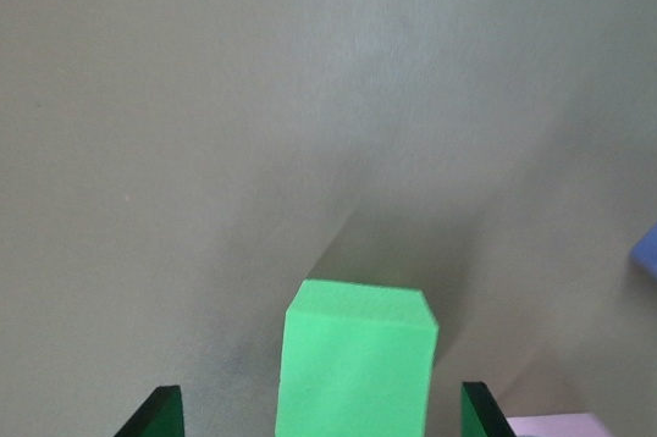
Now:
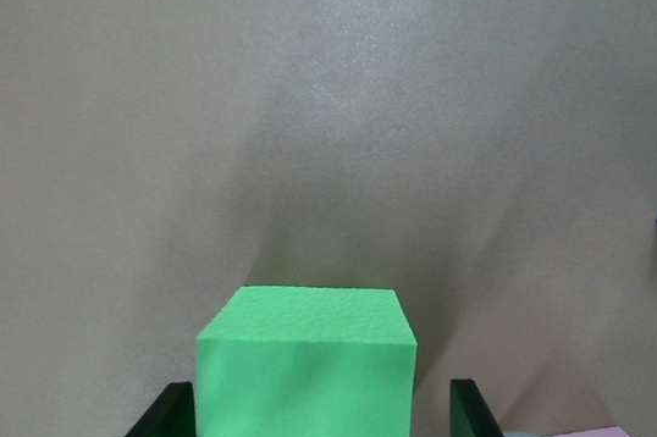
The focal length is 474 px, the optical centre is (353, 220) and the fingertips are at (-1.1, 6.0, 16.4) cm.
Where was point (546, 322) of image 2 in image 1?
[536, 326]
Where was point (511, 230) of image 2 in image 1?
[513, 252]
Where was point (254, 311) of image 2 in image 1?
[320, 298]
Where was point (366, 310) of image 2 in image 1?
[401, 304]
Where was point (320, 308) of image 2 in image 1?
[367, 300]
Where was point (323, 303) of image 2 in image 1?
[368, 296]
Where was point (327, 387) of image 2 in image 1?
[371, 355]
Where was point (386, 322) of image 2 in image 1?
[415, 314]
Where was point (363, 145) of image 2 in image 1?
[405, 180]
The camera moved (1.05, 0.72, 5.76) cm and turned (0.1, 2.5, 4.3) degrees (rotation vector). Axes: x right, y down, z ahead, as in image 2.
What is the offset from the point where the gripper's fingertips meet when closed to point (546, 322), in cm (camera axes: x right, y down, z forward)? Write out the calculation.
In image 1: (536, 326)
Lens distortion: small
With the camera's turn undone = (536, 326) rotated by (-0.1, -2.5, -4.3) degrees = (520, 312)
Shift in x = 520 - 546 = -26 px
Pixels from centre = 520 - 353 = 167 px
Depth = (focal length × move right - pixels from centre × move ahead) / shift = (474 × 1.05 - 167 × 5.76) / (-26) = (497.7 - 961.92) / (-26) = -464.22 / (-26) = 17.9 cm
Right of the camera = (x - centre x) × depth / focal length = (546 - 353) × 17.9 / 474 = 7.3 cm
Down from the camera = (y - centre y) × depth / focal length = (322 - 220) × 17.9 / 474 = 3.9 cm
Offset = (right, down, depth) - fingertips = (7.3, 3.9, 17.9) - (-1.1, 6.0, 16.4) = (8.4, -2.1, 1.5) cm
Between the fingers? no
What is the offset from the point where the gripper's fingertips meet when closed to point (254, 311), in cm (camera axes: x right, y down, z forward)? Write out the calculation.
In image 1: (320, 298)
Lens distortion: small
With the camera's turn undone = (320, 298) rotated by (-0.1, -2.5, -4.3) degrees = (305, 302)
Shift in x = 305 - 254 = 51 px
Pixels from centre = 305 - 353 = -48 px
Depth = (focal length × move right - pixels from centre × move ahead) / shift = (474 × 1.05 - (-48) × 5.76) / 51 = (497.7 - (-276.48)) / 51 = 774.18 / 51 = 15.2 cm
Right of the camera = (x - centre x) × depth / focal length = (254 - 353) × 15.2 / 474 = -3.2 cm
Down from the camera = (y - centre y) × depth / focal length = (311 - 220) × 15.2 / 474 = 2.9 cm
Offset = (right, down, depth) - fingertips = (-3.2, 2.9, 15.2) - (-1.1, 6.0, 16.4) = (-2.1, -3.1, -1.2) cm
Between the fingers? no
